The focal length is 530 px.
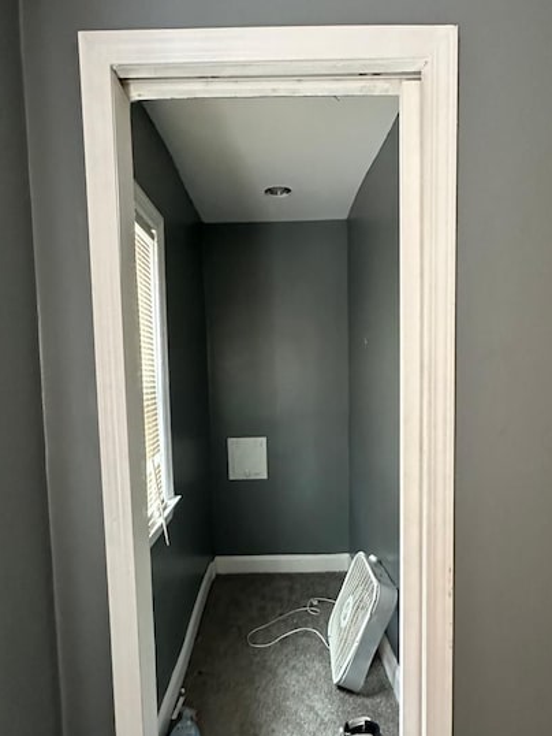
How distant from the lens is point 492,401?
45.3 inches

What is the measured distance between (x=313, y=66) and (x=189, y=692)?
245 cm

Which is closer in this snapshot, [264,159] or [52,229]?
[52,229]

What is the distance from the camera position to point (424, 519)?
115 cm

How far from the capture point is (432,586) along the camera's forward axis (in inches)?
44.8

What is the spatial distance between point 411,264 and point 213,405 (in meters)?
2.80

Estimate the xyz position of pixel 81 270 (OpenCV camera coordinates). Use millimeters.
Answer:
(-412, -202, 1148)

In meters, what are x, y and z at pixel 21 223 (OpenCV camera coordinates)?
(-0.51, -0.28, 1.09)

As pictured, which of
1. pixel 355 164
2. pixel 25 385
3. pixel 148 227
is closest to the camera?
pixel 25 385

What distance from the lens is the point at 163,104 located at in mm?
2049

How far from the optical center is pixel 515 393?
45.3 inches

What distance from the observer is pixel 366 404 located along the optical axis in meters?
3.11

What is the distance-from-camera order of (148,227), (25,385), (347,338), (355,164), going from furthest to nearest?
(347,338)
(355,164)
(148,227)
(25,385)

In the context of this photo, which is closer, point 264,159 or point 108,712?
point 108,712

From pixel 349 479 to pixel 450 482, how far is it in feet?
9.08

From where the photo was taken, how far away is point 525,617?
1147 mm

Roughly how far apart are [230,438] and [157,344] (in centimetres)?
146

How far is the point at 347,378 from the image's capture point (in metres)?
3.82

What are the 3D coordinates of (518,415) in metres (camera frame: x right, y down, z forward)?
(0.53, 0.11, 1.15)

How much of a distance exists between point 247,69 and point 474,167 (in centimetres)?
51

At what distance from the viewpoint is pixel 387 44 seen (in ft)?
3.68

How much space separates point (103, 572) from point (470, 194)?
1.14 meters

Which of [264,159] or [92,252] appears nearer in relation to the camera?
[92,252]
